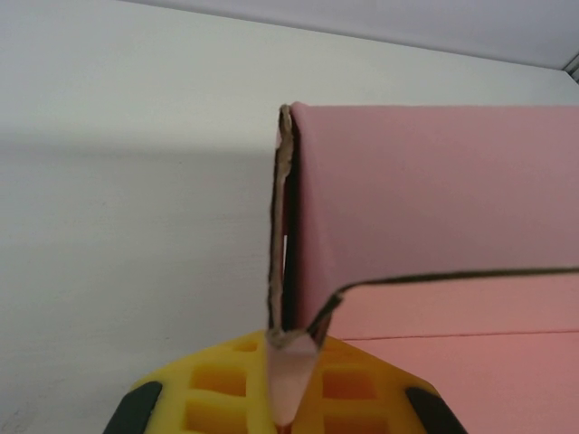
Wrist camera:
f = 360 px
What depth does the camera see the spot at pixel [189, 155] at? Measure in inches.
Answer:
approx. 11.0 in
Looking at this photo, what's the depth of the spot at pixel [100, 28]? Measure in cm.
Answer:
approx. 33.7 cm
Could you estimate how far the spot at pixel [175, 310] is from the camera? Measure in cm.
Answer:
approx. 21.2 cm
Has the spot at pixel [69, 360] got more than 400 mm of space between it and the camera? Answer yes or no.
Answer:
no
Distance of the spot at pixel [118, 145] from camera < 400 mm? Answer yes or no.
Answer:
yes
